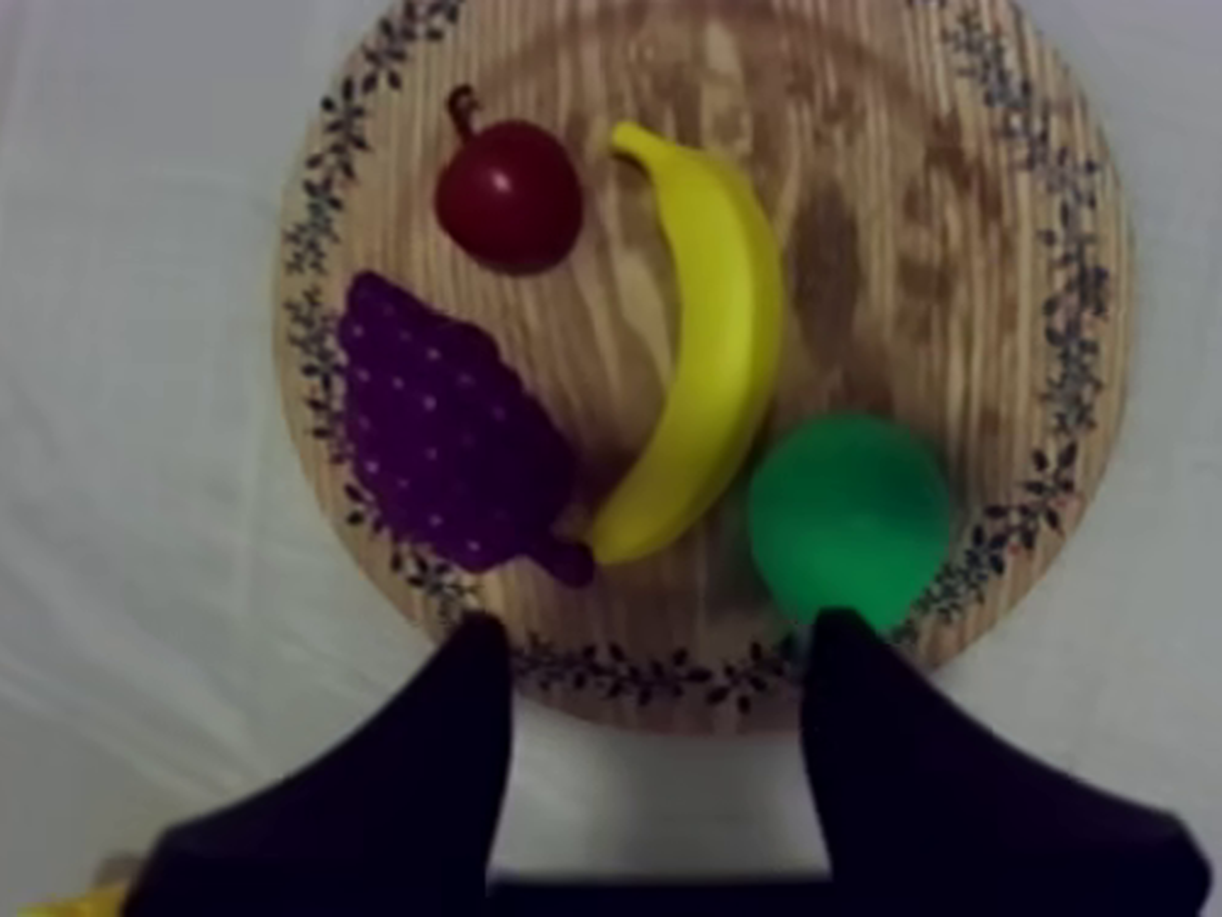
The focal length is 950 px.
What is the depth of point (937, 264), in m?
0.320
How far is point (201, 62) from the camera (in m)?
0.360
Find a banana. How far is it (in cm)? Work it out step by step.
Pixel: (718, 230)
Edges: (679, 535), (703, 152)
Size in the image = √((703 - 679)² + (535 - 152)²) = 384 px
Physical size ≈ 13.1 cm
Distance = focal length × physical size / size in the image = 950 × 13.1 / 384 = 32.4 cm
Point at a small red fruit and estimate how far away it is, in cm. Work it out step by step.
Pixel: (508, 186)
Edges: (465, 249), (536, 127)
Size in the image = √((536 - 465)² + (249 - 127)²) = 141 px
Physical size ≈ 4.8 cm
Distance = focal length × physical size / size in the image = 950 × 4.8 / 141 = 32.3 cm
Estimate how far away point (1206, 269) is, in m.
0.297
